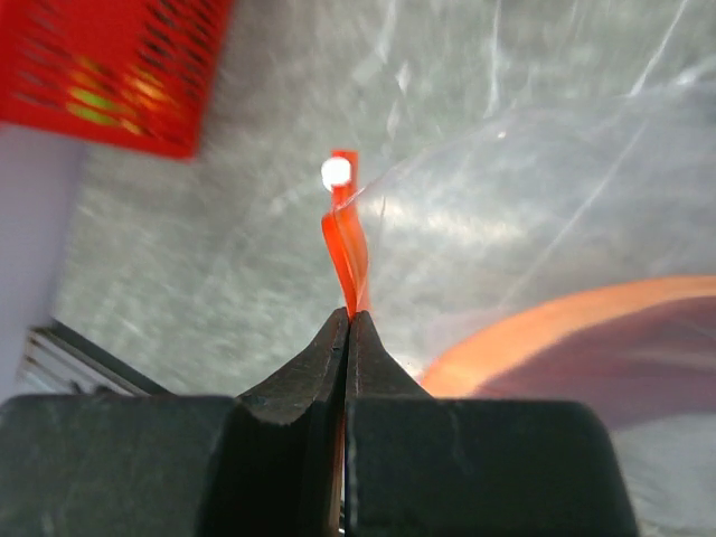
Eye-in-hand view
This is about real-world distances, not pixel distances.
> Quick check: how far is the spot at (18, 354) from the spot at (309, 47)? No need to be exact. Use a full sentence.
Measured in 3D, the distance from the spot at (18, 354) to the spot at (309, 47) is 66 centimetres.
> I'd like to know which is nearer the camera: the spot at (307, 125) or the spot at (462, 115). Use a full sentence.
In the depth comparison of the spot at (307, 125) and the spot at (462, 115), the closer one is the spot at (462, 115).
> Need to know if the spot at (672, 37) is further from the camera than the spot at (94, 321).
No.
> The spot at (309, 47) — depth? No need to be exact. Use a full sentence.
From the lens, the spot at (309, 47) is about 49 centimetres away.
